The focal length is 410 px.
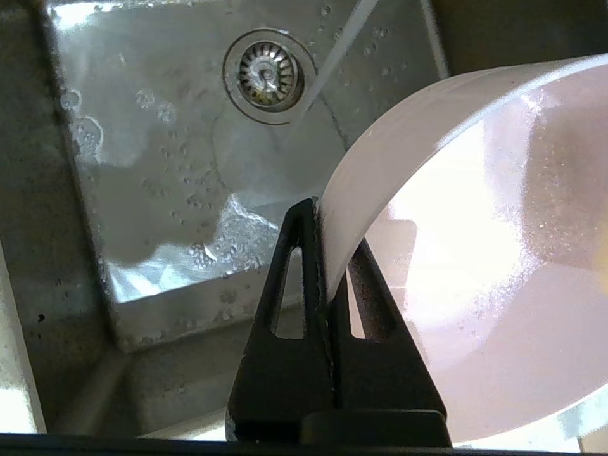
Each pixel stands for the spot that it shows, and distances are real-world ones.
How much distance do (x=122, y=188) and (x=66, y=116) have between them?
9.8cm

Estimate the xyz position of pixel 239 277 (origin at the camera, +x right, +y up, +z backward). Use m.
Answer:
(-0.075, -0.057, -0.470)

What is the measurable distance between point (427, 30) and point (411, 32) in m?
0.02

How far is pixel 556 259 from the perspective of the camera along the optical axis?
186 mm

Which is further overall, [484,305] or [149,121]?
[149,121]

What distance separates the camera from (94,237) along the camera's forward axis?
0.43 meters

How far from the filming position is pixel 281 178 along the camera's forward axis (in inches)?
19.52

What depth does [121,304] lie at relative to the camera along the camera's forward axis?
0.43m

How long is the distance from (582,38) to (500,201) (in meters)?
0.31

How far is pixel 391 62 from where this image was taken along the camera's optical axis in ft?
1.76

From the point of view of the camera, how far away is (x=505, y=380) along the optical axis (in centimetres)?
18.1

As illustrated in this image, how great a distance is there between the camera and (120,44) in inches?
17.89

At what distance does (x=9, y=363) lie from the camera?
0.22m

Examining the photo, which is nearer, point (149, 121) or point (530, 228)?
point (530, 228)

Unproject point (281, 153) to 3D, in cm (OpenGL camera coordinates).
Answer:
(-2.8, 9.0, -49.8)

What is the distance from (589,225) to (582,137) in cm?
3.8

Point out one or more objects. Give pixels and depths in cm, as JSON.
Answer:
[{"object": "pink bowl", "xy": [502, 253], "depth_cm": 19.1}, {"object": "drain strainer", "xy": [266, 75], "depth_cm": 50.1}]
